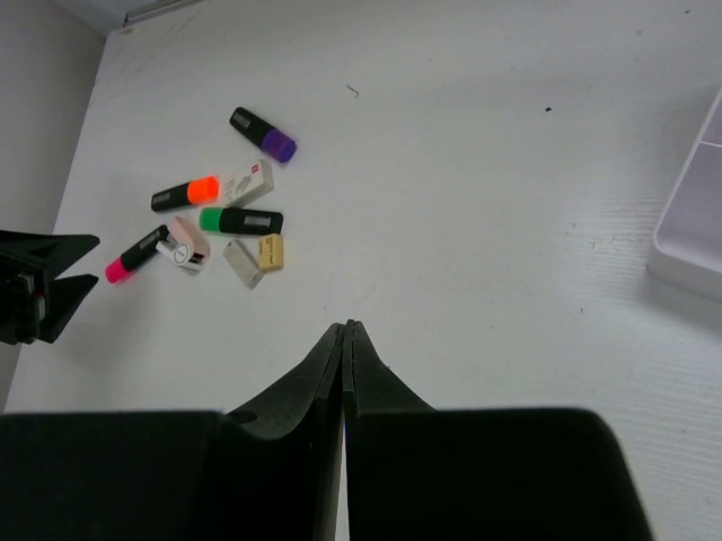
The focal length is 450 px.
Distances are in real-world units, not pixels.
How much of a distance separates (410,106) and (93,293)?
18.53 inches

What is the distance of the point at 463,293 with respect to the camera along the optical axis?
33.5 centimetres

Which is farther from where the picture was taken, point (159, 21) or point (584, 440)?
point (159, 21)

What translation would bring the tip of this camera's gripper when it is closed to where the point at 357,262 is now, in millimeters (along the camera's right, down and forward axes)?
(0, -29, 238)

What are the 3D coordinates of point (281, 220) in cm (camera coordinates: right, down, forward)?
(-7.9, -5.2, 43.3)

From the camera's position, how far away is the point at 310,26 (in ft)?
1.55

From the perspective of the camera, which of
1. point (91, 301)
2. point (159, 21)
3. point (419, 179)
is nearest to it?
point (419, 179)

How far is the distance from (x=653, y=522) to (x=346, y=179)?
0.33 meters

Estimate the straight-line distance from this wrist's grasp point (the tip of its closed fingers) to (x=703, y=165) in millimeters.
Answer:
188

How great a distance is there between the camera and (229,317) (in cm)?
44.9

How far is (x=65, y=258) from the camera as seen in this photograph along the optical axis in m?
0.39

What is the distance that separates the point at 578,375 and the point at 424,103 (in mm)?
250

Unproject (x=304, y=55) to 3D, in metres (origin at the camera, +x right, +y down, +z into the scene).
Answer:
(-0.063, -0.231, 0.470)

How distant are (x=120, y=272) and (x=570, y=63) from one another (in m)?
0.52

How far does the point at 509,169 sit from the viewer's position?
0.34 meters

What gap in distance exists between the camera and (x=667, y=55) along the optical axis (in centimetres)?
29.7

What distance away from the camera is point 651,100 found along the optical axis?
0.972 ft

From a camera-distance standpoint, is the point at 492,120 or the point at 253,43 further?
the point at 253,43

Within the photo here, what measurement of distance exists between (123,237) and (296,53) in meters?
0.32

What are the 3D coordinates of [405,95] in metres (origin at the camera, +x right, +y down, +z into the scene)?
(0.038, -0.159, 0.395)

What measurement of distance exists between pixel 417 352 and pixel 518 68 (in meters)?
0.24

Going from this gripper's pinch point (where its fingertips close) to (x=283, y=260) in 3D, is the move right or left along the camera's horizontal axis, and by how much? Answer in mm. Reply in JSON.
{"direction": "left", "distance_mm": 71}

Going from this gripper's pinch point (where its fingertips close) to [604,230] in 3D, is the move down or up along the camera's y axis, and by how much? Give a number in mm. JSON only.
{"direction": "up", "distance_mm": 48}

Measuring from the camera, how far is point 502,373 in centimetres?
31.0

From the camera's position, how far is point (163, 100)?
58.6cm

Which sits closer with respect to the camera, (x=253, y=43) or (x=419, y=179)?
(x=419, y=179)

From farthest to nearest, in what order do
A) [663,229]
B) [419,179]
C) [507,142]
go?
[419,179] > [507,142] > [663,229]
